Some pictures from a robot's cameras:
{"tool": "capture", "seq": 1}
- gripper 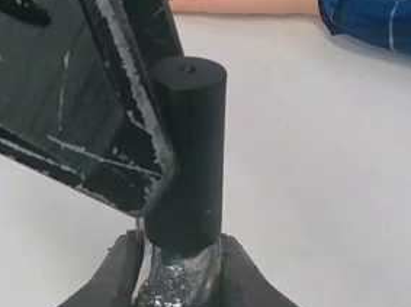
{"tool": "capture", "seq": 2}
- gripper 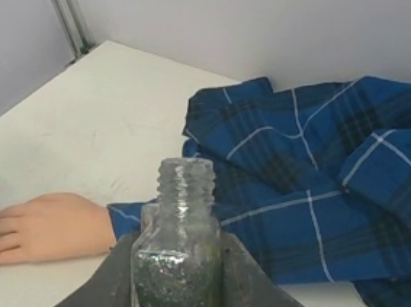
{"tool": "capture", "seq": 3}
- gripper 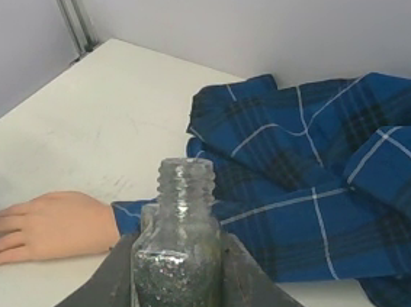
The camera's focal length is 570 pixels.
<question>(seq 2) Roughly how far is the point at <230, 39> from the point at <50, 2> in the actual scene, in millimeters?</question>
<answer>347 mm.</answer>
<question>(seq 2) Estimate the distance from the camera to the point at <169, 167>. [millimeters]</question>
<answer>119 mm.</answer>
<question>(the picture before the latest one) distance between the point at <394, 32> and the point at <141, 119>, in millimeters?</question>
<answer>331 mm.</answer>
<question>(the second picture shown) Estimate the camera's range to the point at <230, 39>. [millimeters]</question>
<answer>714 mm.</answer>
